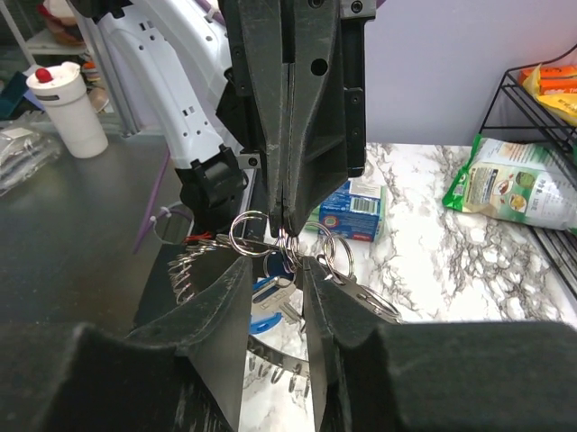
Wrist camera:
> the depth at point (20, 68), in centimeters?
215.9 centimeters
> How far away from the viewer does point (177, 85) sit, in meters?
0.441 meters
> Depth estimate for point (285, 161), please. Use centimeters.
15.1 centimeters
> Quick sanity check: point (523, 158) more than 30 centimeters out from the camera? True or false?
true
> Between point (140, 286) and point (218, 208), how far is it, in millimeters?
163 millimeters
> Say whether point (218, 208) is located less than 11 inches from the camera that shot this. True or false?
false
